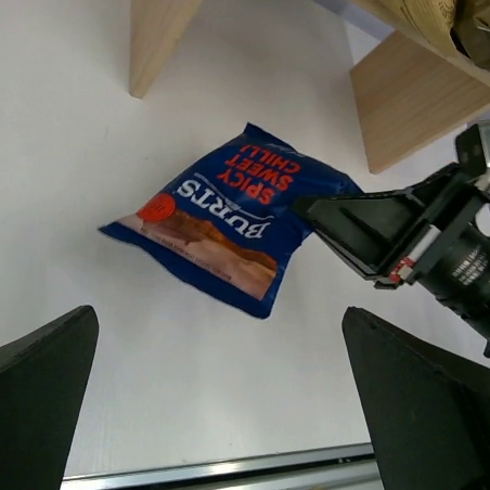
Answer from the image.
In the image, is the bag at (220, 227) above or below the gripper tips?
above
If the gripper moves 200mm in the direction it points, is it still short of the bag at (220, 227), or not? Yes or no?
no
